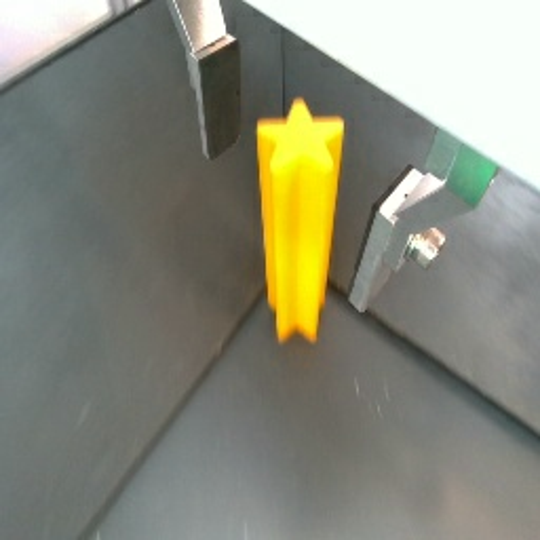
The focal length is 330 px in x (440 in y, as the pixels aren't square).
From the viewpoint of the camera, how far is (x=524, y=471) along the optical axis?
0.245 m

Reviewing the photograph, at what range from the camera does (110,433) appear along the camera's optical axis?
0.807ft

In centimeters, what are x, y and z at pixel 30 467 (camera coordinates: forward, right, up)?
(21.9, -15.6, -9.8)

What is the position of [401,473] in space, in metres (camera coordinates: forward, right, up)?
(0.249, 0.105, -0.115)

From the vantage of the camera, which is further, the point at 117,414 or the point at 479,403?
the point at 479,403

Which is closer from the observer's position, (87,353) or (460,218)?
(87,353)

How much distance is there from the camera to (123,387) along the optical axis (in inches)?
9.90

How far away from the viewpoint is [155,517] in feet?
0.801

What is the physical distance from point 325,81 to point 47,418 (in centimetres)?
31.4

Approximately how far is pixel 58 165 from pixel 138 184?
0.055 m

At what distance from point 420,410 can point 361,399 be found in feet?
0.156

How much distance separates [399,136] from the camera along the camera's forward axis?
0.288m

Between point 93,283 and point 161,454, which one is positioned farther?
point 161,454

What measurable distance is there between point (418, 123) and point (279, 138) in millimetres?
151

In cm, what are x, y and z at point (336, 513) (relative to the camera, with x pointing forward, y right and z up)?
(24.0, 5.3, -13.2)

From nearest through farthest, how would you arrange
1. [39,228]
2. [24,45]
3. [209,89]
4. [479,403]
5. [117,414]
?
[209,89]
[39,228]
[117,414]
[479,403]
[24,45]

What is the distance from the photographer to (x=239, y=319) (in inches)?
12.15

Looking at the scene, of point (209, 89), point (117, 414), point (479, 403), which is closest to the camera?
point (209, 89)

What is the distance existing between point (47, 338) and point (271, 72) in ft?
0.866

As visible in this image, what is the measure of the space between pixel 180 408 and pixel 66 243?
0.132 meters

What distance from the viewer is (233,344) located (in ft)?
1.004

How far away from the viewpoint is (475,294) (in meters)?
0.263

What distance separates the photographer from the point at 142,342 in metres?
0.260
